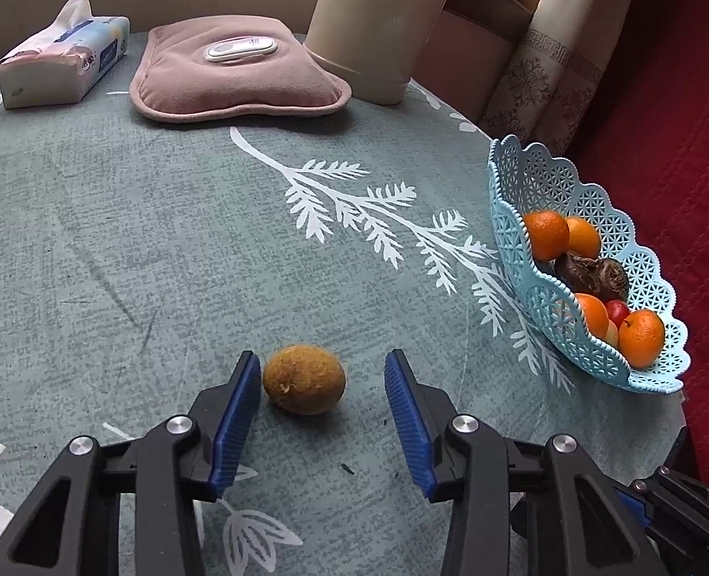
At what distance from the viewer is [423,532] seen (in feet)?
0.35

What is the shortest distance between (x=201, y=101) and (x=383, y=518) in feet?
0.83

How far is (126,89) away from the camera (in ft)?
0.68

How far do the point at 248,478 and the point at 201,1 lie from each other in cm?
56.2

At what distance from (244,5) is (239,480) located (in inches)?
22.67

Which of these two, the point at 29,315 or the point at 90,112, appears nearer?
the point at 29,315

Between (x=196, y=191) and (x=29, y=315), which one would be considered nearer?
(x=29, y=315)

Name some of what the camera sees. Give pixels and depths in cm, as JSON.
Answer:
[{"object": "firm brown kiwi", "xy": [304, 378], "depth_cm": 10.9}]

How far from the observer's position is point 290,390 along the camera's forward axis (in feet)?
0.36

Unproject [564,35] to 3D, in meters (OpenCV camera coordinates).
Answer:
(0.537, -0.596, 0.550)

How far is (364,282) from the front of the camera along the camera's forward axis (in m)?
0.17

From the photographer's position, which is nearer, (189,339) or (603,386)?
(189,339)

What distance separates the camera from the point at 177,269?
5.39 inches

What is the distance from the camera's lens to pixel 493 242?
0.23m

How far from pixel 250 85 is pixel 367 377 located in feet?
0.67

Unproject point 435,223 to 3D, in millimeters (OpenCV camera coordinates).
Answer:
(53, -41, 218)

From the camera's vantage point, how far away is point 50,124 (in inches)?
5.97

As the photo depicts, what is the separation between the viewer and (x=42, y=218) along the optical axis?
0.392 feet
